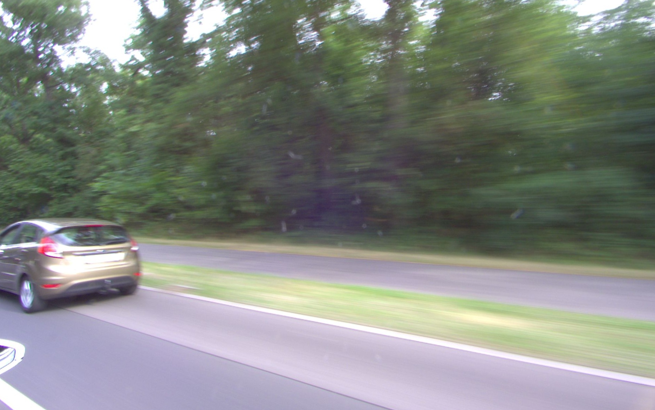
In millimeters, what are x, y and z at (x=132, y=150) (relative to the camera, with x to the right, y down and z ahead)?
(-15126, -4083, 26920)

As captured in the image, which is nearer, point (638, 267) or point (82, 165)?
point (638, 267)

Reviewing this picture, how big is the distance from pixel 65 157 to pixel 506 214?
32120 mm

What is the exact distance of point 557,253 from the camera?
960 centimetres

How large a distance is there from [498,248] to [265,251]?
305 inches

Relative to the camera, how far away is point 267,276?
800cm

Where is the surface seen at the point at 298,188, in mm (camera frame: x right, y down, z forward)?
(-1572, -867, 18863)

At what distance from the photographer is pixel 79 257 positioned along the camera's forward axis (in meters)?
5.02

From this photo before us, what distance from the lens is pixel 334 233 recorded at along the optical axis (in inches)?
532

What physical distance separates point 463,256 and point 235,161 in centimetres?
1003

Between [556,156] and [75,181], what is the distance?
101ft

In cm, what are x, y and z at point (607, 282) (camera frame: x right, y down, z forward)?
(555, 147, 677)

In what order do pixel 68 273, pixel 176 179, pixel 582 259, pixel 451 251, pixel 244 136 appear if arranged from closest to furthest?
pixel 68 273
pixel 582 259
pixel 451 251
pixel 244 136
pixel 176 179

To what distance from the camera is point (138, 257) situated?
575 centimetres

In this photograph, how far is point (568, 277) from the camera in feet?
24.0

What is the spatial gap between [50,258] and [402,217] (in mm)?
11104

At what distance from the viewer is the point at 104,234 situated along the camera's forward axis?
6633 millimetres

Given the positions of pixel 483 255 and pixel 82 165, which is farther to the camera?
pixel 82 165

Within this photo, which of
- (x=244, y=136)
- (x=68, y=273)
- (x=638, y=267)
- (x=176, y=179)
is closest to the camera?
(x=68, y=273)

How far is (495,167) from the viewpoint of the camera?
11.2 meters

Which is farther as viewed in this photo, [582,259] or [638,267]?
[582,259]

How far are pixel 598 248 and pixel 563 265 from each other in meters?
1.91

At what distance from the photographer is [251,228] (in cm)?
1678
